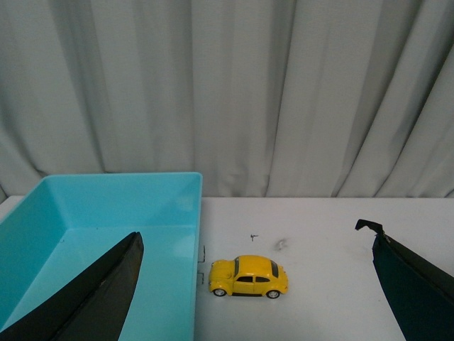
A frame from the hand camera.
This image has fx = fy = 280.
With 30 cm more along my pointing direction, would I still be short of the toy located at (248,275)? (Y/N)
N
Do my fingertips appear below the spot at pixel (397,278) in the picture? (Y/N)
N
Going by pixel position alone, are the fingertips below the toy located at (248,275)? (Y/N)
N
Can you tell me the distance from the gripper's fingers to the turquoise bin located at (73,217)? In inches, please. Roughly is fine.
18
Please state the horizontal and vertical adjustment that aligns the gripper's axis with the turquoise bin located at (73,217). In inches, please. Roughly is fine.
10 to the left, 9 down
